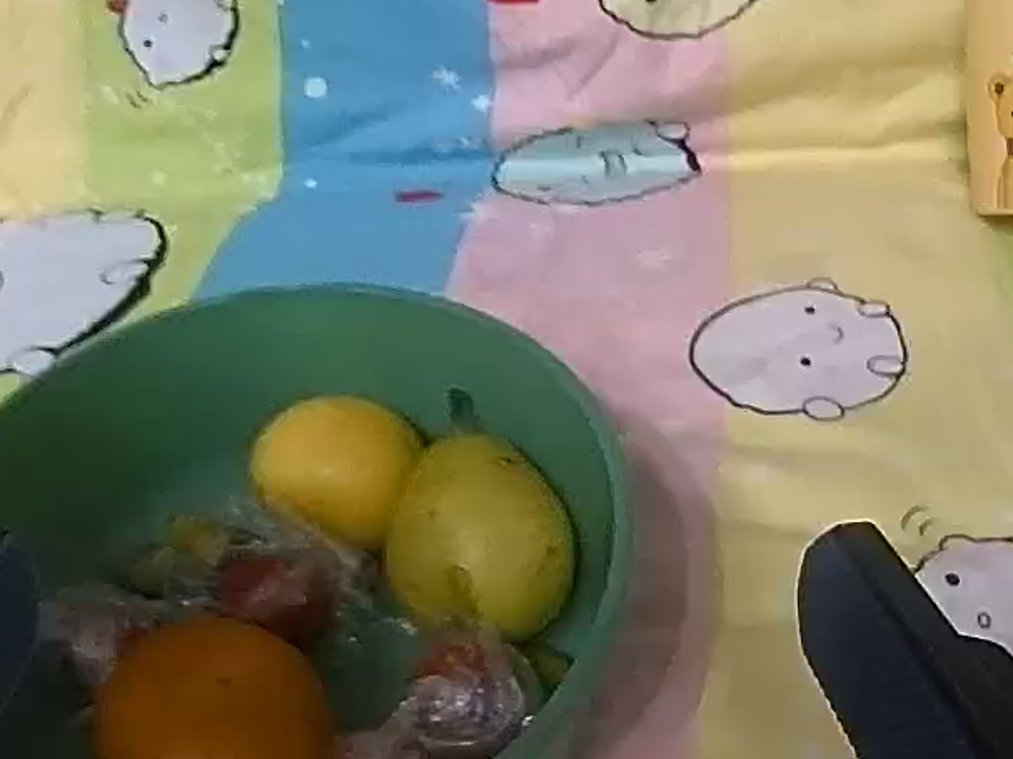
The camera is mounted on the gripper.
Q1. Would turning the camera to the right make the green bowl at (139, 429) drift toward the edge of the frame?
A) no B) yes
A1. B)

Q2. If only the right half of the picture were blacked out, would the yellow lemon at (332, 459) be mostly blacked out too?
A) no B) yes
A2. A)

